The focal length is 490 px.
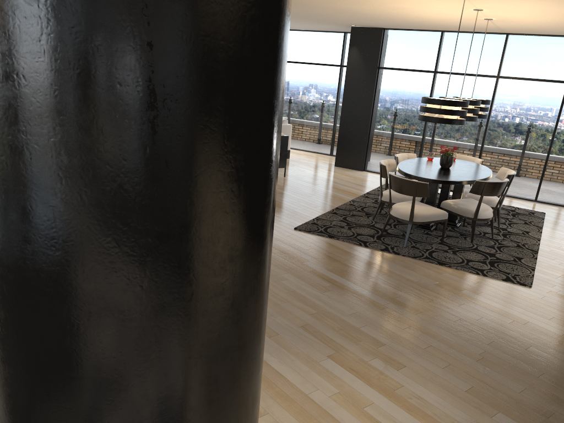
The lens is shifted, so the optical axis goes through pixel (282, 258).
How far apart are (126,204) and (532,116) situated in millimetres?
9109

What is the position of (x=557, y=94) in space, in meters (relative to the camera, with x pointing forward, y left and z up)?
(8.19, -4.64, 2.75)

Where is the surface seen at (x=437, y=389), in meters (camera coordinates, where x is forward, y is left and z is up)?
(3.15, -1.01, -0.85)

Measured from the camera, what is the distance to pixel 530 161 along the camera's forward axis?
8667 mm

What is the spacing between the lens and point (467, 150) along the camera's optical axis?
30.0ft

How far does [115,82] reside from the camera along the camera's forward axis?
92 centimetres

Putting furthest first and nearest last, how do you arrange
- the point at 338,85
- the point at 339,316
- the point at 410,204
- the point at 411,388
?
the point at 338,85 → the point at 410,204 → the point at 339,316 → the point at 411,388

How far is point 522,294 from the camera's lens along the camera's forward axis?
4730 millimetres

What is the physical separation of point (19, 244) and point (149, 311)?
309 mm

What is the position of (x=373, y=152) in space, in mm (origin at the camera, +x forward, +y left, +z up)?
(10072, -1888, 2180)

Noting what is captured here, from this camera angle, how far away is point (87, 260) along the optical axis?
1.04 m

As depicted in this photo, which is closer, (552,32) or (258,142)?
(258,142)

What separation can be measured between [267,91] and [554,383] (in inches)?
126

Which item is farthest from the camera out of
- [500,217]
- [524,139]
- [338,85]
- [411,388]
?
[338,85]

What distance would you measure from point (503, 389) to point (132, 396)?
278cm

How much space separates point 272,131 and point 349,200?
264 inches

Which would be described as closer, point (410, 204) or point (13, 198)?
point (13, 198)

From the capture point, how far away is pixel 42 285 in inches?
42.2

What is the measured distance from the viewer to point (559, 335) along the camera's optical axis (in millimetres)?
3994

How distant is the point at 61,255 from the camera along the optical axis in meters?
1.04

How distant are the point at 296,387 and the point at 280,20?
2.40 m

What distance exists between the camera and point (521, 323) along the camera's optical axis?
4136 millimetres

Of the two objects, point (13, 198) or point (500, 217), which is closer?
point (13, 198)
